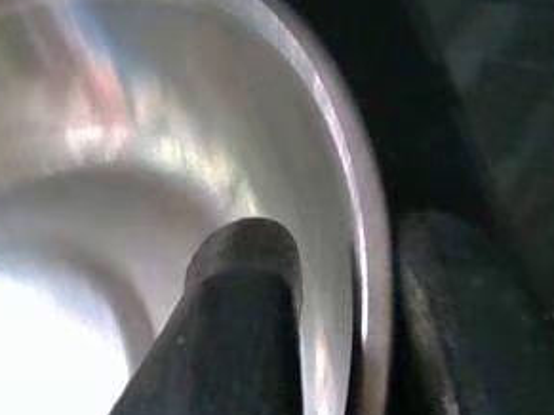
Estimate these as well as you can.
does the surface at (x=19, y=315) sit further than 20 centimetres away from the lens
No
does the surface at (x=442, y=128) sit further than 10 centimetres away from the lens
Yes
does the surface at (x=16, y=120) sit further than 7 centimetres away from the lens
Yes
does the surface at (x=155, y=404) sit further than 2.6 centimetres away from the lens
Yes
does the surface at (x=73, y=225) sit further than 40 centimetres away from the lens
No
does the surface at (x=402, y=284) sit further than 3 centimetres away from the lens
Yes
